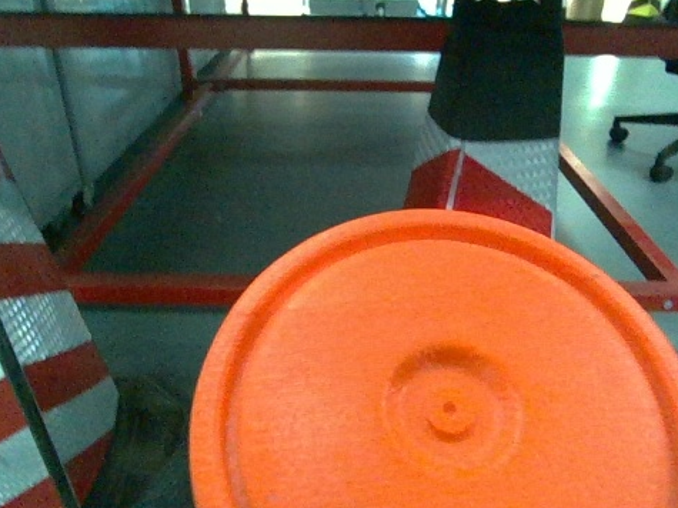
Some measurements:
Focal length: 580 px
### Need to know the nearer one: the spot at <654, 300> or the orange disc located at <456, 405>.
Going with the orange disc located at <456, 405>.

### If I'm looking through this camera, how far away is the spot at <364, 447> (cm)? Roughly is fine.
I'd say 6 centimetres.

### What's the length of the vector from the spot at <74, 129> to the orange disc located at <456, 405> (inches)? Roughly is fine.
Estimated: 58 inches.

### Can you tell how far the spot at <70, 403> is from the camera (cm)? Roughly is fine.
Its depth is about 64 centimetres.

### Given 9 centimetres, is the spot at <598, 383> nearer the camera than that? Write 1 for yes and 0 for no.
1

